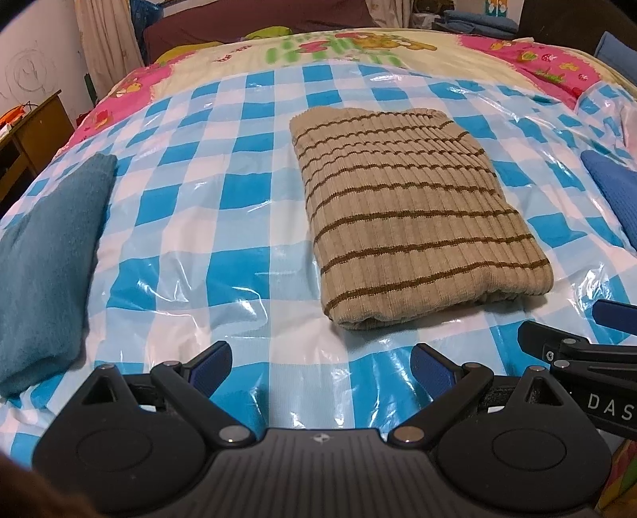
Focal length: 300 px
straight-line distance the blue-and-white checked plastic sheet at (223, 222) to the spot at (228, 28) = 203 cm
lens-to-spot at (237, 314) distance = 22 cm
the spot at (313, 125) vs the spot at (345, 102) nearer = the spot at (313, 125)
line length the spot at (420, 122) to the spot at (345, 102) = 18 cm
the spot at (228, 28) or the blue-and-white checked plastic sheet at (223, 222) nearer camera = the blue-and-white checked plastic sheet at (223, 222)
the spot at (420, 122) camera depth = 28 cm
